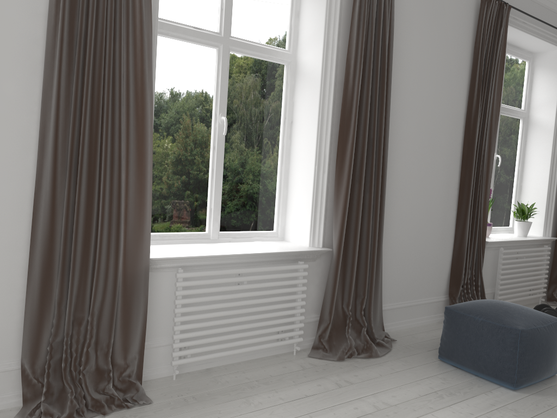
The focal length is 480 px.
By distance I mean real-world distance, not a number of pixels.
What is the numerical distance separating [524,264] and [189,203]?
335 centimetres

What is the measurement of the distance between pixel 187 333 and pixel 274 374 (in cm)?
57

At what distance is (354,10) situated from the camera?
3082 millimetres

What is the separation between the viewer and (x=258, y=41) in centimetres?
322

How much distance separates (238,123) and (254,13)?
0.73 meters

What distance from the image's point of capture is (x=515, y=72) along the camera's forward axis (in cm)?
505

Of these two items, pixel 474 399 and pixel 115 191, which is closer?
pixel 115 191

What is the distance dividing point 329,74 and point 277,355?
6.05 feet

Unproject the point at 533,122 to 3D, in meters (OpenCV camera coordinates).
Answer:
(2.72, -0.93, 5.15)

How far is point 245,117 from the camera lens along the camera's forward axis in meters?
3.22

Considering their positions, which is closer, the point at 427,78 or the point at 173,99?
the point at 173,99

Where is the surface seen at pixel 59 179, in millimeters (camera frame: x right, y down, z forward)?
(-978, -130, 2154)

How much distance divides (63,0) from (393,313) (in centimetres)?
299

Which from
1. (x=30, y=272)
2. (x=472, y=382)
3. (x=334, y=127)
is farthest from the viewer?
(x=334, y=127)

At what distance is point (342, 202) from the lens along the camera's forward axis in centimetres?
313

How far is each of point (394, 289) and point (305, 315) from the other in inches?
34.3

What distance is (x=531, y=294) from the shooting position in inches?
194

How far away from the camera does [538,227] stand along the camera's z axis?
5.10 meters

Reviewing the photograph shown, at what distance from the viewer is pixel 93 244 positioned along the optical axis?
2278mm

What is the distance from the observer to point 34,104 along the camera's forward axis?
7.12 ft

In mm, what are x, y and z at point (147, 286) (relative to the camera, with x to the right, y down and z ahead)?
(-659, 388, 2431)

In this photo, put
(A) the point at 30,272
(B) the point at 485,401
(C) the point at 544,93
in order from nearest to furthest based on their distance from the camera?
1. (A) the point at 30,272
2. (B) the point at 485,401
3. (C) the point at 544,93

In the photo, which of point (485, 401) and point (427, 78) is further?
point (427, 78)
